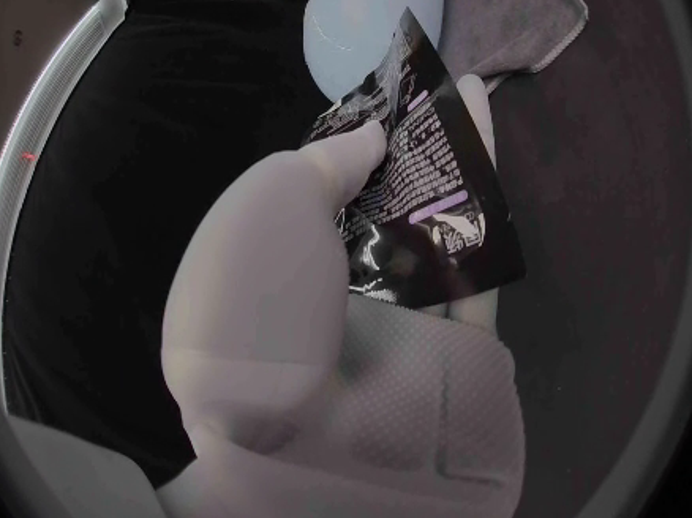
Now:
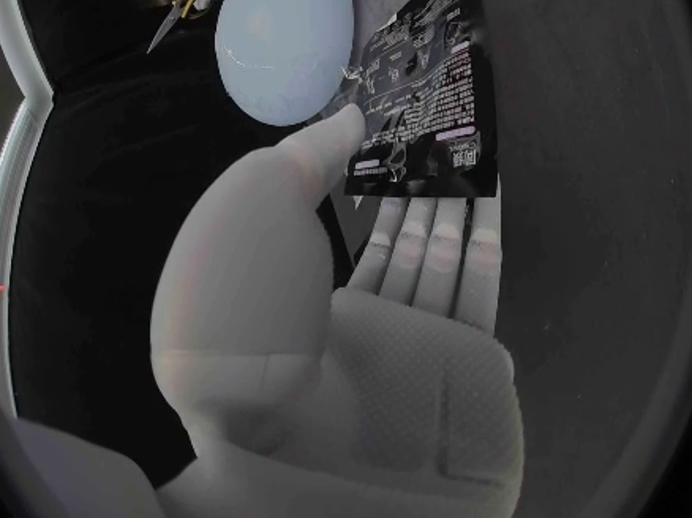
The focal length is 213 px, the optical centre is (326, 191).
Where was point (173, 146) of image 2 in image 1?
[228, 97]
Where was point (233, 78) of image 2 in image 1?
[313, 47]
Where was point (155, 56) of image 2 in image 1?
[231, 9]
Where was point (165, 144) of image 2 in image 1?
[221, 93]
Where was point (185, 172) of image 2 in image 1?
[234, 126]
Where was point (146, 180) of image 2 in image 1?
[195, 119]
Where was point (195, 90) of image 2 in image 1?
[261, 54]
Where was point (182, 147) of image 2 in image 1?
[237, 102]
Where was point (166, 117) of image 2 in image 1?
[228, 69]
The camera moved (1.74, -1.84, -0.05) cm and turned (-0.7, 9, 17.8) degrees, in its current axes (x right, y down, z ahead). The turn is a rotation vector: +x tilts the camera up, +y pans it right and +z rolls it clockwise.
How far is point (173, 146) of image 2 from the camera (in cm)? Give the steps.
Same point in image 1: (228, 97)
Lens distortion: too large to triangulate
Depth by eye ~ 79.5 cm
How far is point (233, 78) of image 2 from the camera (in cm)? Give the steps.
Same point in image 1: (313, 47)
Lens distortion: too large to triangulate
Depth by eye ~ 22.4 cm
